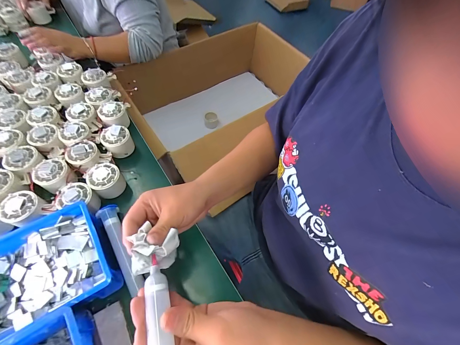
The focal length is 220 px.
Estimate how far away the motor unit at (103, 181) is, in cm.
42.9
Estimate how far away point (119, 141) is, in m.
0.447
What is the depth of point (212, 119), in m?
0.928
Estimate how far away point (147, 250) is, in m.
0.256
